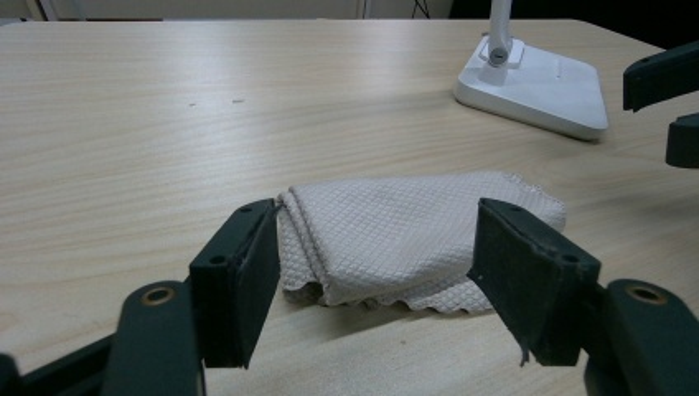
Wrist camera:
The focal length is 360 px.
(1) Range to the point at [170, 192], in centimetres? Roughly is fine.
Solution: about 19 cm
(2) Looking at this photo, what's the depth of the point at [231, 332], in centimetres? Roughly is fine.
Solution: about 7 cm
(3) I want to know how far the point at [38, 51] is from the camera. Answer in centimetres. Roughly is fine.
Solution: about 30 cm
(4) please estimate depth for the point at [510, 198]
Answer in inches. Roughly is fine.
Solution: about 7 in
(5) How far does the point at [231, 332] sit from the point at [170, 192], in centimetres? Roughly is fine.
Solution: about 14 cm
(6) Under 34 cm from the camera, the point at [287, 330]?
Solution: yes
